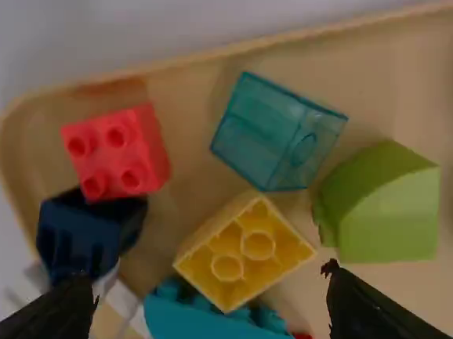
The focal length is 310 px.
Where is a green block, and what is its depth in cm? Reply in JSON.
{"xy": [382, 204], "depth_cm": 10.0}
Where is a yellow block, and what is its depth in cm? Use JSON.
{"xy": [245, 250], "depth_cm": 11.8}
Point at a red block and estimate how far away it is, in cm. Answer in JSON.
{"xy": [117, 151], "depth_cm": 11.9}
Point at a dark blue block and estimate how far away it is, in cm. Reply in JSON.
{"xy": [81, 235], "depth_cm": 12.0}
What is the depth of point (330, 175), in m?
0.127
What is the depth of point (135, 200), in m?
0.138
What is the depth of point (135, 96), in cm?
12.8
